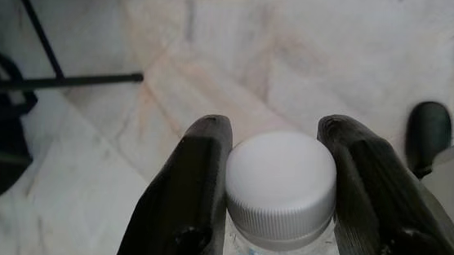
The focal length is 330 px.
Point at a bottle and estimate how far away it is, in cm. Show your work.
Pixel: (280, 189)
Endpoints: (229, 215), (332, 215)
Span in pixels = 332 − 229 = 103 px
True span ≈ 2.4 cm
Distance from the camera = focal length × true span ÷ span in pixels = 330 × 2.4 ÷ 103 = 7.7 cm
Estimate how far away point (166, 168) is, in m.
0.071
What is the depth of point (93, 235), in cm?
82.8
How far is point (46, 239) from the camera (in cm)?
88.1
